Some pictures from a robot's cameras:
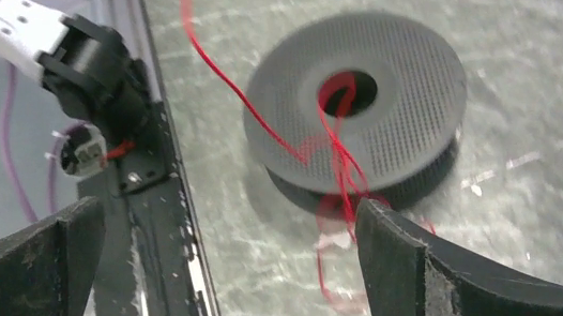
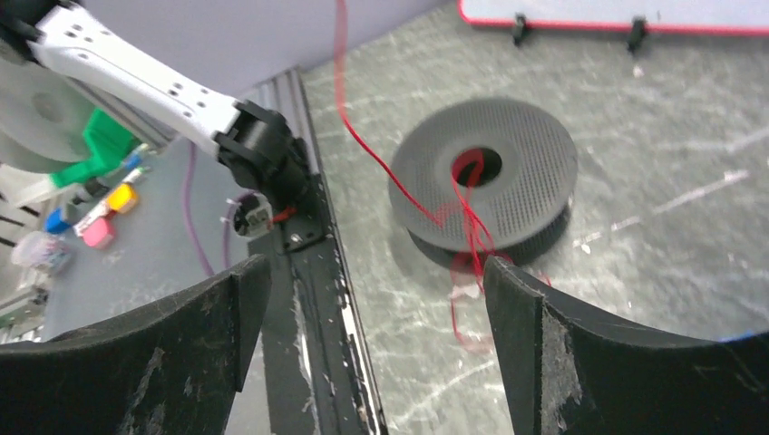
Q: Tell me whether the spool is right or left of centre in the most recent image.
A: right
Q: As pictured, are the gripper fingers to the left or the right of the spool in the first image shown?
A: left
